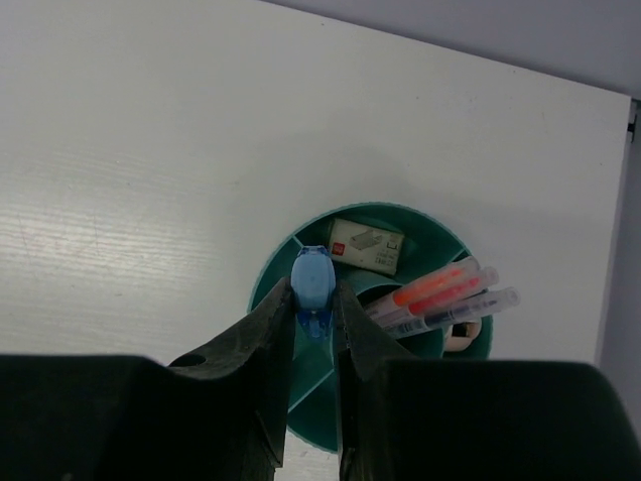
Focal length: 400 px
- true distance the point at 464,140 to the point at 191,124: 224 mm
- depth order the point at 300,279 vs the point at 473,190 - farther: the point at 473,190
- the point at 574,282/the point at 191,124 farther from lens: the point at 574,282
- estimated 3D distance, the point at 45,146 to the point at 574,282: 449 mm
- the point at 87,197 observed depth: 293 mm
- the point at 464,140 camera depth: 335 mm
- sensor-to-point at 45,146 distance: 289 mm
